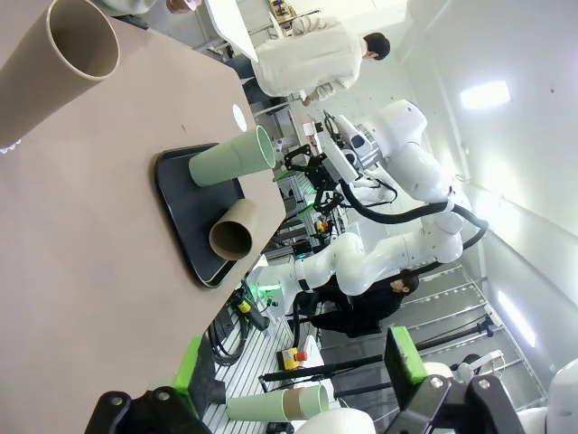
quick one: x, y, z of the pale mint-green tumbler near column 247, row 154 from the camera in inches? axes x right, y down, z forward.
(-2.8, -4.7, 23.0)
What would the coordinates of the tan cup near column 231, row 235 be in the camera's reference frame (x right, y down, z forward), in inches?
(-4.6, 1.3, 27.1)
